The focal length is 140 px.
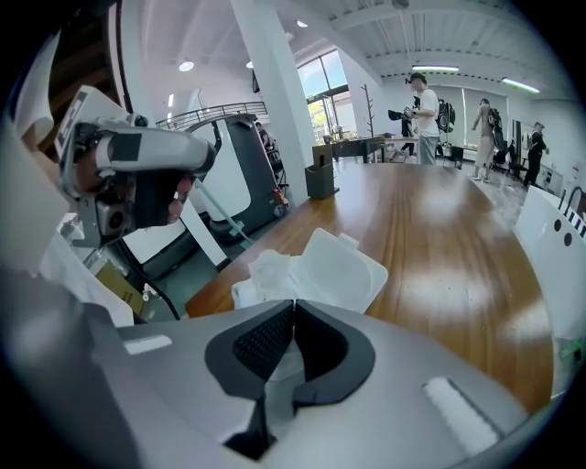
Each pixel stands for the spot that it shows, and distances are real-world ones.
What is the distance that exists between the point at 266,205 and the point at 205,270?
2.539 feet

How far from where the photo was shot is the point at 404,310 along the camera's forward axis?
12.8 centimetres

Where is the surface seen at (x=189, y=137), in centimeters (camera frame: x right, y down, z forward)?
(-7.5, -6.8, 7.2)

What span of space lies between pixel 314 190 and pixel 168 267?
4.786 ft

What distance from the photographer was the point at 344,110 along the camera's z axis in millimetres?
4032

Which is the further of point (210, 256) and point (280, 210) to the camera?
point (280, 210)

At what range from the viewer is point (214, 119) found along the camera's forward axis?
78.0 cm

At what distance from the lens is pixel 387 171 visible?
1.714 ft

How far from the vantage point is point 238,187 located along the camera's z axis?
3.460ft

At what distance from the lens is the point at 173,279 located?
0.960 metres

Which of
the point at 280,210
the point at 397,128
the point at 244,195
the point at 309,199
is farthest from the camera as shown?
the point at 397,128

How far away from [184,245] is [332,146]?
174.9cm

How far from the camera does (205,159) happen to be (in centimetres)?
8.6

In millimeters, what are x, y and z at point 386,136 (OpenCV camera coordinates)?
(1911, -1999, 2219)

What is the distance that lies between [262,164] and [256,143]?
0.191 meters

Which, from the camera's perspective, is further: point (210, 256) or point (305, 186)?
point (305, 186)

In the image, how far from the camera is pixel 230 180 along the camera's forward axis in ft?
3.290

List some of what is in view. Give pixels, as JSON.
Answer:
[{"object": "crumpled wet wipe", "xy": [268, 272]}, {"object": "lid", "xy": [334, 268]}]
